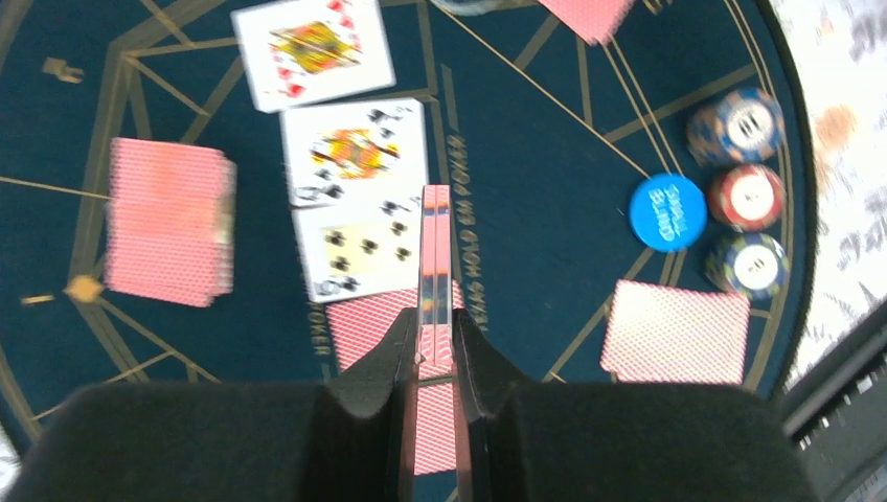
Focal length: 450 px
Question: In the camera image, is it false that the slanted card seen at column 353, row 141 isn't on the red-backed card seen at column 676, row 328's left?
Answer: yes

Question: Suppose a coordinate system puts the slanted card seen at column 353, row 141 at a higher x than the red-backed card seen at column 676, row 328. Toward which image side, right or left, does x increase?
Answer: left

